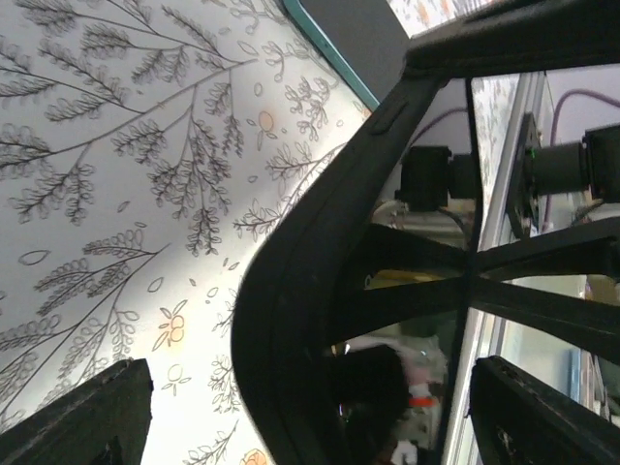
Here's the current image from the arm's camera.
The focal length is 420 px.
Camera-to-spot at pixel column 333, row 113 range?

225 millimetres.

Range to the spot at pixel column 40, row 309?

110 millimetres.

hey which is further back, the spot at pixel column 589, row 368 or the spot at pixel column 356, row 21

The spot at pixel column 589, row 368.

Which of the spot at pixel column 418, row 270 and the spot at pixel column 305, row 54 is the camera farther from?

The spot at pixel column 305, row 54.

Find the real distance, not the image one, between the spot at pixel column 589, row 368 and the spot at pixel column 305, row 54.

775 millimetres.

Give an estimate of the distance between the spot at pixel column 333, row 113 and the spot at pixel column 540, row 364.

502 millimetres.

